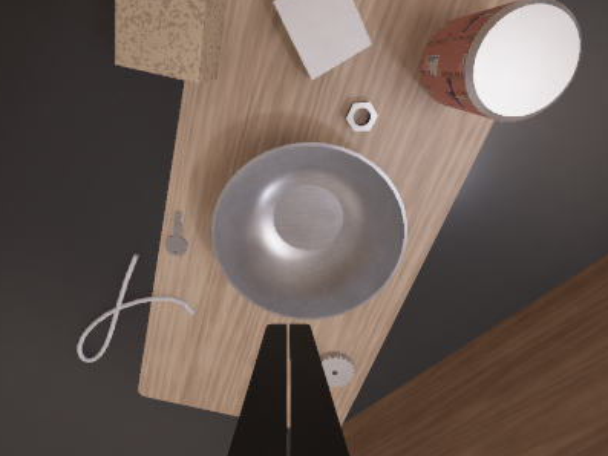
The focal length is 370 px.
Estimate the distance between the camera and the point at (40, 45). Measure in inches. -> 13 inches
What's the additional depth of the key at (176, 239) compared with the nut at (369, 118) in inches? -> 2 inches
Measure how far the bowl at (310, 231) and the box at (322, 20) are from each other. Measure in inches. -> 8 inches
Which one is deeper in the image, the can at (504, 60) or the gear at (337, 369)? -> The gear
